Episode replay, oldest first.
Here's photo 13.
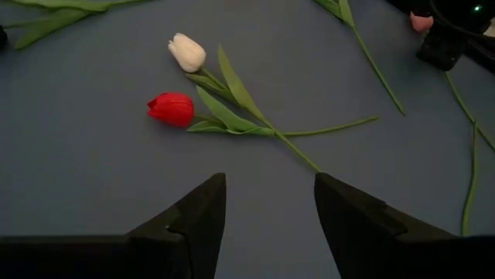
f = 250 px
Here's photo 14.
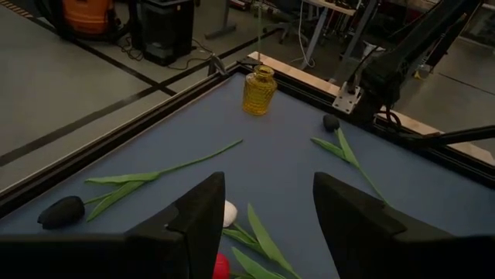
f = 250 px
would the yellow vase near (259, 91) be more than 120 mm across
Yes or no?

no

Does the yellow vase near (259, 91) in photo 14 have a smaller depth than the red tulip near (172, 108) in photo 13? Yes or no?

no

